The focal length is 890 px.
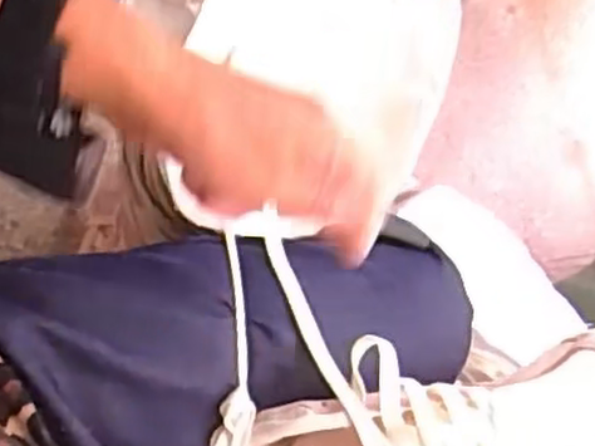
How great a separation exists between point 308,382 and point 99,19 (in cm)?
19.9

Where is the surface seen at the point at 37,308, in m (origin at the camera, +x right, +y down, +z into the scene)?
(-0.128, 0.042, 0.430)

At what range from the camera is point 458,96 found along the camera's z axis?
41.02 inches

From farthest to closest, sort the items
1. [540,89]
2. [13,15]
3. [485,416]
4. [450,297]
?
[540,89] > [450,297] > [485,416] > [13,15]

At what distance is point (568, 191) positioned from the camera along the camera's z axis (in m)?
0.989

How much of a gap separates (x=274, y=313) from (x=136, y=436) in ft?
0.298

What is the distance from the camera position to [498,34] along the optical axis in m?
1.081

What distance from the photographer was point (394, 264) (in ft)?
1.562

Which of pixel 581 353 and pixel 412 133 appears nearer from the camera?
pixel 581 353

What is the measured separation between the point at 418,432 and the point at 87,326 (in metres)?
0.165

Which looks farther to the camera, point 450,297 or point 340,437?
point 450,297

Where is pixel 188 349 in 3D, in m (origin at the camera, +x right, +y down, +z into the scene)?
(-0.054, 0.063, 0.437)

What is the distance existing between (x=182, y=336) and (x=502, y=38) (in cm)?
76.2

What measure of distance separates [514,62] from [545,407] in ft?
2.340

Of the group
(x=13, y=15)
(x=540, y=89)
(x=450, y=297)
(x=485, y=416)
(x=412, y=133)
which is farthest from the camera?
(x=540, y=89)

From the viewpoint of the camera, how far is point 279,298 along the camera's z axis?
1.482ft

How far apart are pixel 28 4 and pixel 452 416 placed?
9.97 inches

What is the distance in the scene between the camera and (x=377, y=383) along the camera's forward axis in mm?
433

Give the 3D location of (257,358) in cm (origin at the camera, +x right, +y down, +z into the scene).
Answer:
(-2.0, 6.7, 43.7)

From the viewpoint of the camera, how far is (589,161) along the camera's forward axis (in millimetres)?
1010

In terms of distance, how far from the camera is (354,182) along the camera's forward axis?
38.2 centimetres

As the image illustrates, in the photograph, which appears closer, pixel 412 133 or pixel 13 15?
pixel 13 15

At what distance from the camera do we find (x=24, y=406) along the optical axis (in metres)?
0.399
